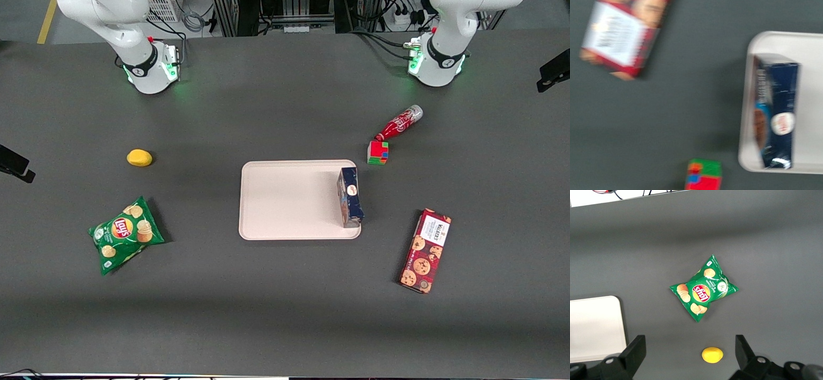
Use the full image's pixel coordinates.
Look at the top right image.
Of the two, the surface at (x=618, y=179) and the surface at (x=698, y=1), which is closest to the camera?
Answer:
surface at (x=698, y=1)
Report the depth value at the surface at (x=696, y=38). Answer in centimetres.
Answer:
40.0
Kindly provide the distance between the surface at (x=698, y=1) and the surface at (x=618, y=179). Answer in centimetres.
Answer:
35.4
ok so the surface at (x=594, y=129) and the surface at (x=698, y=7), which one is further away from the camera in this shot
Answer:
surface at (x=594, y=129)
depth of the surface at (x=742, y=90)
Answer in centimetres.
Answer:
41.3
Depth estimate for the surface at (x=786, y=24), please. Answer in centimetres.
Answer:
38.4
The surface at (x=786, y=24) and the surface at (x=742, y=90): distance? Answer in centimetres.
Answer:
12.5
